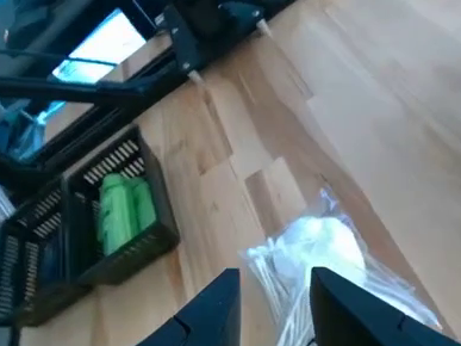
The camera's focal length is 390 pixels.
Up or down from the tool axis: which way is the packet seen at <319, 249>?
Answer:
down
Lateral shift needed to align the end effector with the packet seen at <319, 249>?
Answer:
right: 4.1 centimeters
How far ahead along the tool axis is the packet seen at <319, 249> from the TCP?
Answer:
about 14.7 centimeters
